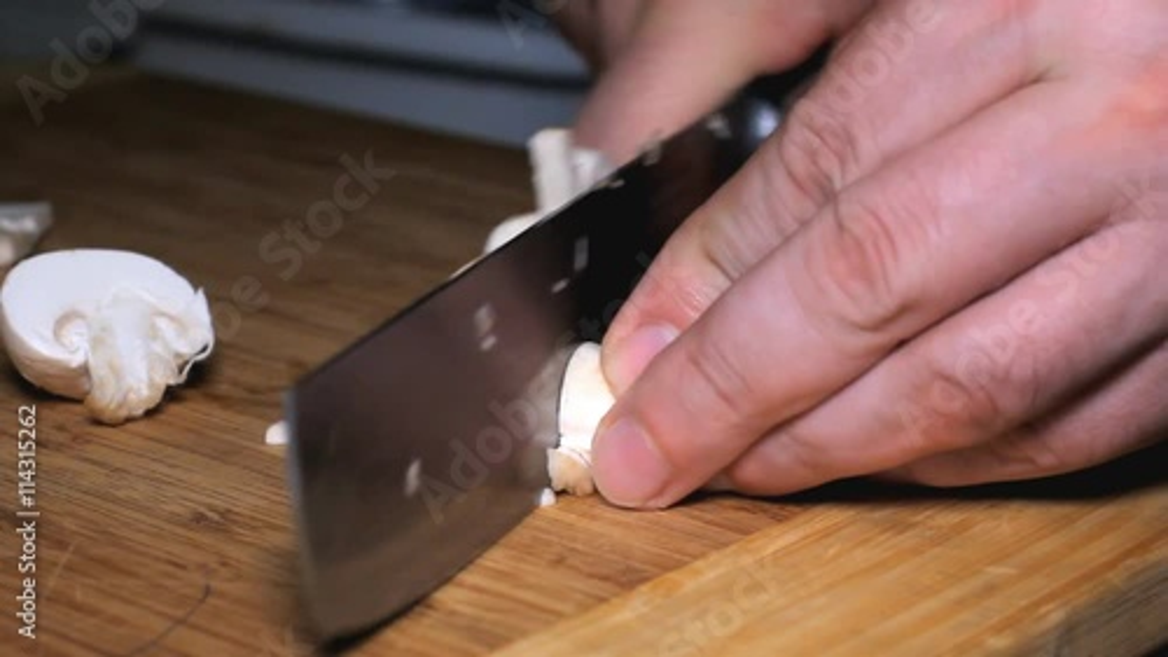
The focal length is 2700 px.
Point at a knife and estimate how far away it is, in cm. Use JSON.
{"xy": [482, 382], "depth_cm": 45.1}
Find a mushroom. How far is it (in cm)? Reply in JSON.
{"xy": [578, 422], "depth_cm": 47.0}
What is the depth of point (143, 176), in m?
0.66
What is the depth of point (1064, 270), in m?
0.44
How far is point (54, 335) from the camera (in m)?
0.50
